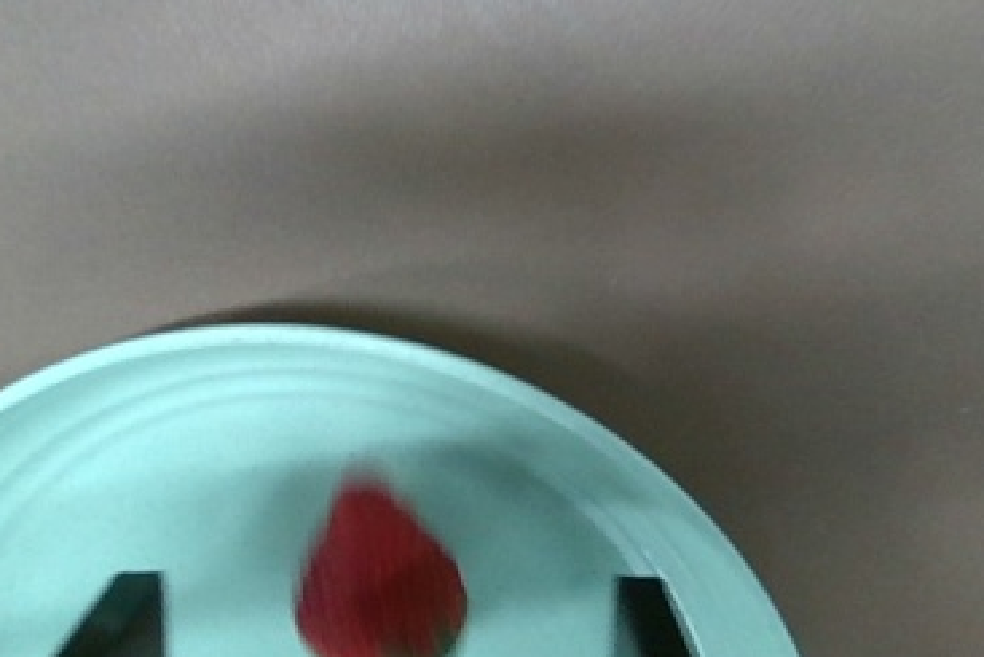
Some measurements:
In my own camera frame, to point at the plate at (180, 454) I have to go up.
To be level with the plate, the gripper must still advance 1.4 in.
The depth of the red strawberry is 7.1 in.
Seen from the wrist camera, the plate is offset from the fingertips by 1.7 in left.
